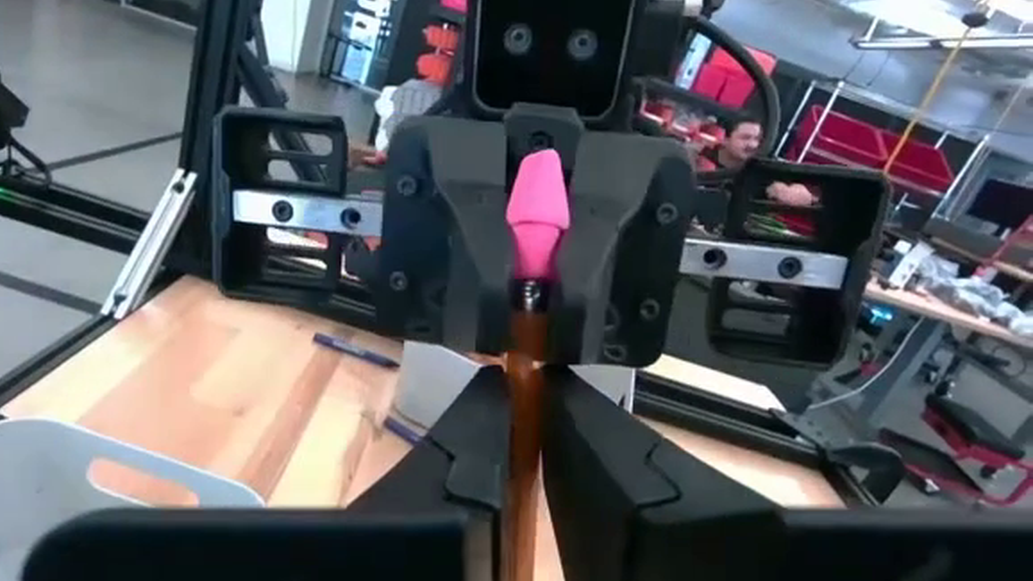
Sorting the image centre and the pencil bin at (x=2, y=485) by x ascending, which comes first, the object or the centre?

The object.

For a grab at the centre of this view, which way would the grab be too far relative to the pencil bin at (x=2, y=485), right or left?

Right.

